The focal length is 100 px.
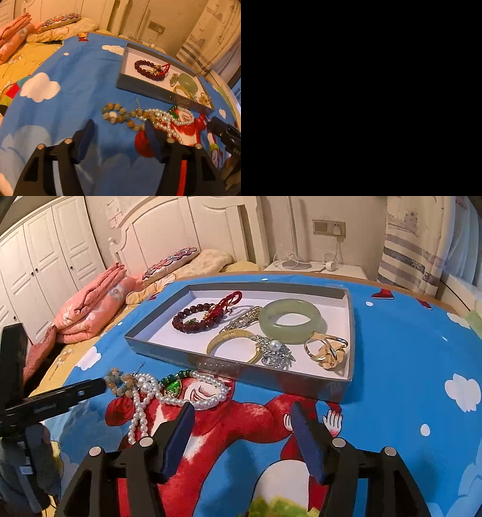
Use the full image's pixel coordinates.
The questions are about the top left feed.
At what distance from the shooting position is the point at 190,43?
24.35 inches

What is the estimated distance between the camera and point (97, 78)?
0.18 metres

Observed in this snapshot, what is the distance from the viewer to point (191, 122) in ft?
0.57

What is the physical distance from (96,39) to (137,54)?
0.482 ft

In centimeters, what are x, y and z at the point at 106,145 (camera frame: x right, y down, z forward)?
(-1.8, 5.9, 11.6)

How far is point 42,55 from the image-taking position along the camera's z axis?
1.412 feet

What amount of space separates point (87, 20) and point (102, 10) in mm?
182

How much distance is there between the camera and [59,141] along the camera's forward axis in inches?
3.94

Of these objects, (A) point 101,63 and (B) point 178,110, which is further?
(A) point 101,63

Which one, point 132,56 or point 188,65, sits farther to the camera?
point 188,65

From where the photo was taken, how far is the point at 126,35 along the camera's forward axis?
2.979ft

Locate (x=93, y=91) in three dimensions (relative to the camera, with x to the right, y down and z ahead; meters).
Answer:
(-0.044, -0.011, 0.163)

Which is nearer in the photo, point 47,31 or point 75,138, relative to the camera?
point 75,138

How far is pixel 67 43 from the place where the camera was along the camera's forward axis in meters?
0.24

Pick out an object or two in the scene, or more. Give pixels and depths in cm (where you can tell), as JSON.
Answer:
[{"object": "pearl necklace", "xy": [173, 119]}, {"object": "stone bead bracelet", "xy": [119, 114]}, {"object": "red bead bracelet", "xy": [146, 69]}, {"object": "grey tray", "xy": [145, 88], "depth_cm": 17.3}]

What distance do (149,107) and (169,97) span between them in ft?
0.15

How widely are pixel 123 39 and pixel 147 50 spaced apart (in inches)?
4.95

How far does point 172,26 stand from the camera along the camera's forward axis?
2.474 feet
